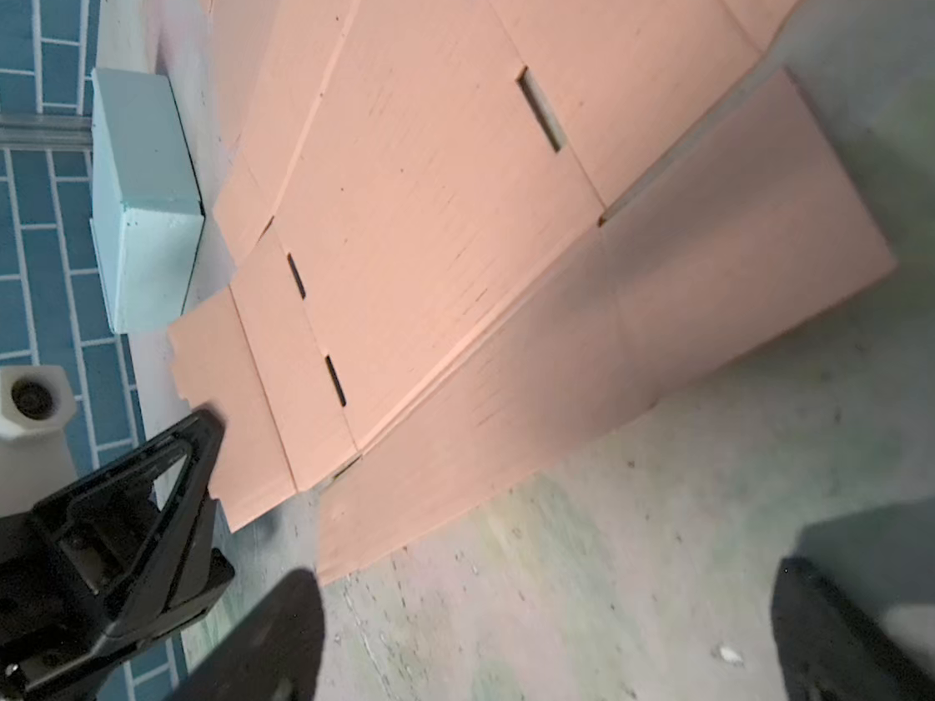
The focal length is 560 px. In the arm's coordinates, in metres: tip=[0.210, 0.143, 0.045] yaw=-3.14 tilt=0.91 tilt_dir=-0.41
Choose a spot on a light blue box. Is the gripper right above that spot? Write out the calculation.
Light blue box: at (146, 190)
Going straight down, the gripper lands at: (660, 516)
Offset right in the image ≈ -0.353 m
Offset up in the image ≈ 0.059 m
Image right, in the arm's axes = (cos(yaw), sin(yaw)) = (cos(-3.14), sin(-3.14)) = (-1.000, -0.002)
Image up, in the arm's axes = (-sin(yaw), cos(yaw)) = (0.002, -1.000)
Move = offset right × image right + offset up × image up = -0.353 × (-1.000, -0.002) + 0.059 × (0.002, -1.000) = (0.353, -0.058) m
New position = tip + move = (0.210, 0.143) + (0.353, -0.058) = (0.563, 0.085) m
Distance to move = √(0.353² + (-0.058)²) = 0.358 m
Lined up (within 0.02 m)? 0.358 ≥ 0.02, so no
